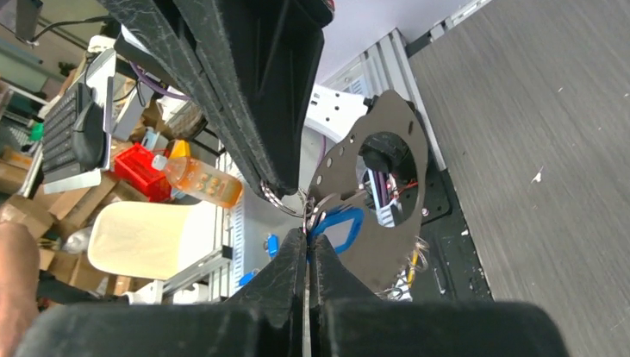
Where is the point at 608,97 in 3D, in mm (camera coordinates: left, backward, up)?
(-341, -431, 94)

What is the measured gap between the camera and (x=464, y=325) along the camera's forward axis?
0.03 meters

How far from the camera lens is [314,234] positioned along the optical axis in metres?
0.15

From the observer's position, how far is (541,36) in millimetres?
518

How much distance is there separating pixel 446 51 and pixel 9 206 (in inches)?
128.19

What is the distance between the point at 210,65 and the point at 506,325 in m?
0.13

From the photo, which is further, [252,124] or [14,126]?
[14,126]

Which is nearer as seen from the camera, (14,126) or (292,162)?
(292,162)

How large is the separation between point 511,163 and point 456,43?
246 mm

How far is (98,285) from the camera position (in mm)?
2594

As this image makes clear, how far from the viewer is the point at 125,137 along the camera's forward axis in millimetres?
725

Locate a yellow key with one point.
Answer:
[410, 271]

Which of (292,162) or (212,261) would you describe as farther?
(212,261)

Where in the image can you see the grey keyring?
(296, 210)

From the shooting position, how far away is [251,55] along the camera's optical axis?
14.2cm

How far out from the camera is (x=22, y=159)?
3290 millimetres

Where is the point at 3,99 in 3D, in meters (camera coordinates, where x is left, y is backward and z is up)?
(2.710, -3.252, 0.686)

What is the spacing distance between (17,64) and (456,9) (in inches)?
219.95

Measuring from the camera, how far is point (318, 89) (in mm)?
483
